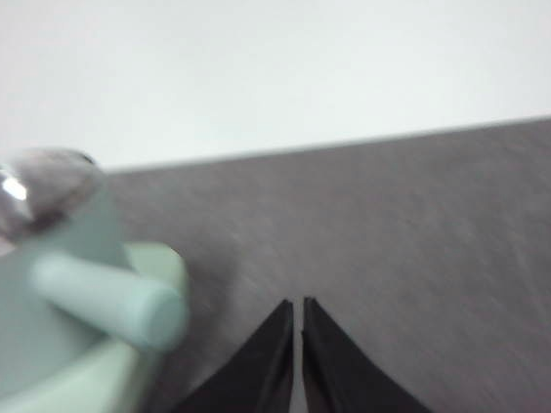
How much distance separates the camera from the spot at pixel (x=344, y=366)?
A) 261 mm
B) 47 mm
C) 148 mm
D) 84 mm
D)
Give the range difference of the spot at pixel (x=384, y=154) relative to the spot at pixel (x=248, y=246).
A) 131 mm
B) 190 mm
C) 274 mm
B)
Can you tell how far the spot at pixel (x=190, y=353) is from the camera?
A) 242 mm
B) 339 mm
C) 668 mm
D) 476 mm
B)
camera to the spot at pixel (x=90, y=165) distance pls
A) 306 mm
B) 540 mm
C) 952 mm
A)
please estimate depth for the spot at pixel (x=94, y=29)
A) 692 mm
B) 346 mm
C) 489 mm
A)
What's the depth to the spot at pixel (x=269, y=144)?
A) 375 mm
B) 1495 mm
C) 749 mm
C)
